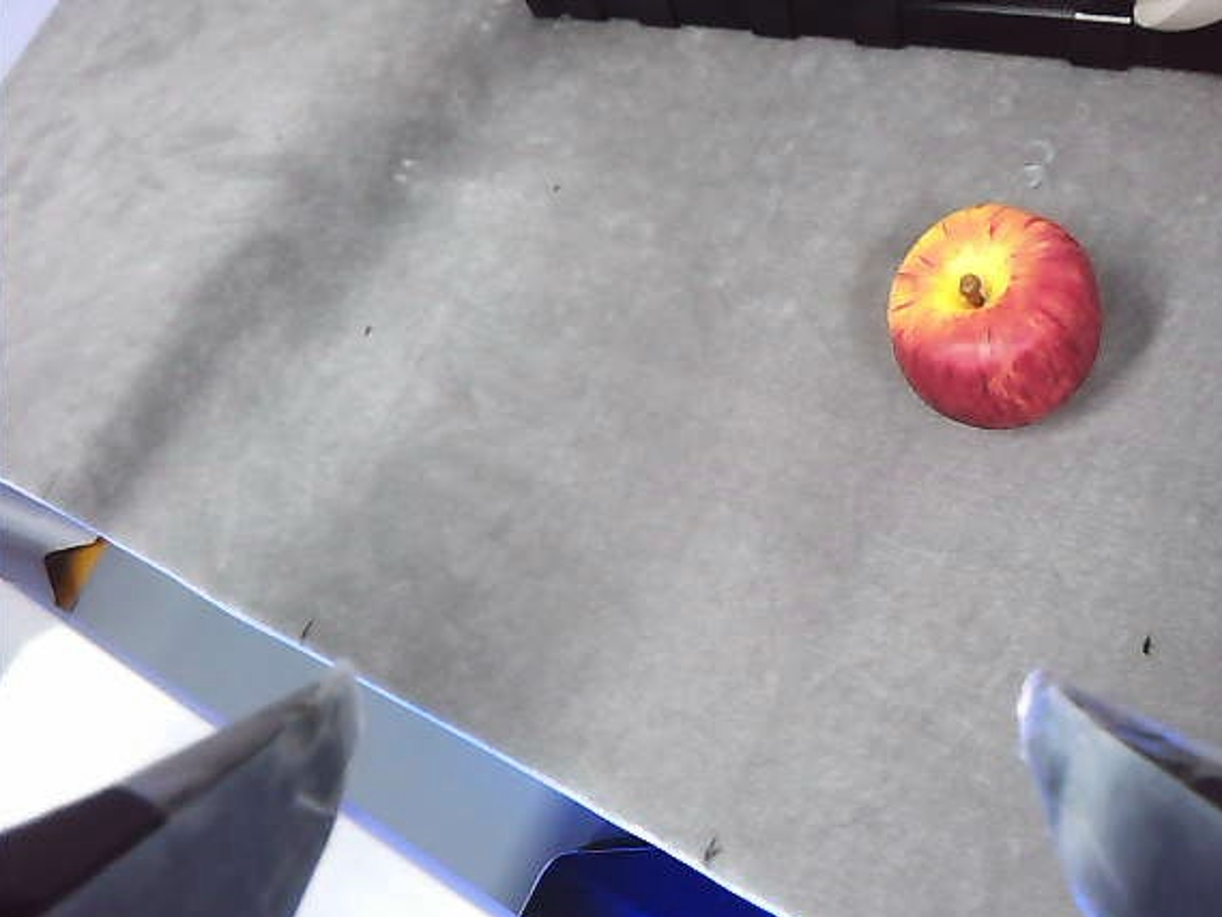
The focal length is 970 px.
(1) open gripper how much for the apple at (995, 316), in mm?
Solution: 68
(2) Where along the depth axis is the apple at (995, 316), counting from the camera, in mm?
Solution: 312
